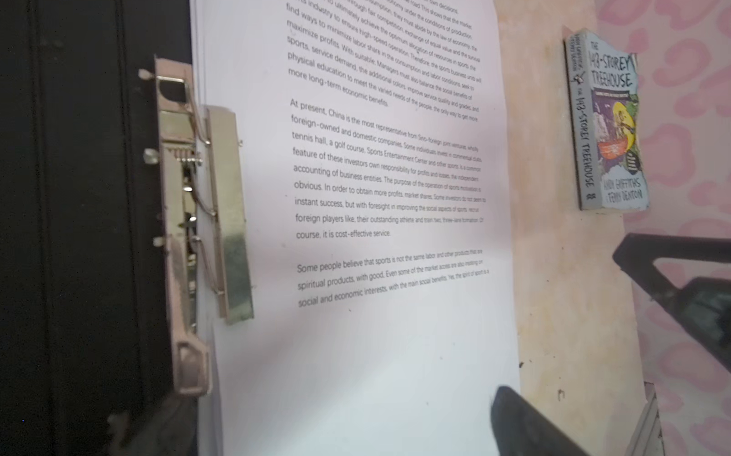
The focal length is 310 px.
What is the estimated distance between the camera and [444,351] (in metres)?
0.184

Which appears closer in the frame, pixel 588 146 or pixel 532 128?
pixel 532 128

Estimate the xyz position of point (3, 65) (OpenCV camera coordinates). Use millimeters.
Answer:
(-93, -39, 71)

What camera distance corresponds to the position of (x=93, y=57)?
8.3 centimetres

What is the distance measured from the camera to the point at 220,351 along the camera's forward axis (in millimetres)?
100

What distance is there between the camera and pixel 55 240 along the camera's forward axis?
0.075 meters

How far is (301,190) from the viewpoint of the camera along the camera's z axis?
0.418 ft

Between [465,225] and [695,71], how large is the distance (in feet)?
1.777

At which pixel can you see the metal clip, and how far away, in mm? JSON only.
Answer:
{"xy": [231, 221], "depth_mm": 105}

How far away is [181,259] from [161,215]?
14mm

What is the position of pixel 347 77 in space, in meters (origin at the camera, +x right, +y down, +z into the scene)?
(-0.010, -0.069, 0.150)

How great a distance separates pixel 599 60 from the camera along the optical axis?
0.395 metres

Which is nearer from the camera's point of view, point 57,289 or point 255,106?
point 57,289

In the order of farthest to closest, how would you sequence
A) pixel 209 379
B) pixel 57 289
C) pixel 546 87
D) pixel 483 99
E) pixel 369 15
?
1. pixel 546 87
2. pixel 483 99
3. pixel 369 15
4. pixel 209 379
5. pixel 57 289

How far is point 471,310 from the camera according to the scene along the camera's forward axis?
8.13 inches

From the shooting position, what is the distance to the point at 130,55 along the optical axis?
0.294 ft

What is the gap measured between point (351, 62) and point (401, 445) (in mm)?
181

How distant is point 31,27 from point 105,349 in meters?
0.085
